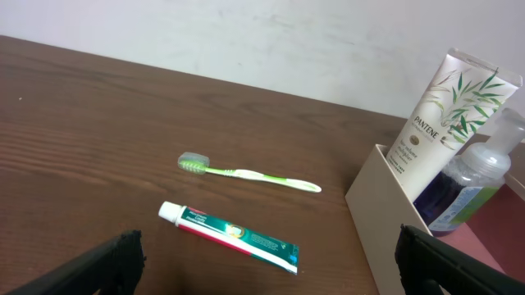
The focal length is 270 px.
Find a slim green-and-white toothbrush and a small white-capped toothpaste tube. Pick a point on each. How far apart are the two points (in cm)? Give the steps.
Slim green-and-white toothbrush: at (246, 172), depth ≈ 34.9 cm
Small white-capped toothpaste tube: at (230, 233), depth ≈ 25.8 cm
Difference in the image plane ≈ 5.2 cm
Depth difference = 34.9 - 25.8 = 9.1 cm
Distance = √(difference in the image plane² + depth difference²) = √(5.2² + 9.1²) = 10.5 cm
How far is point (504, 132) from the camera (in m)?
0.24
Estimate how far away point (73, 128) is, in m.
0.35
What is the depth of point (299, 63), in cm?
57.0
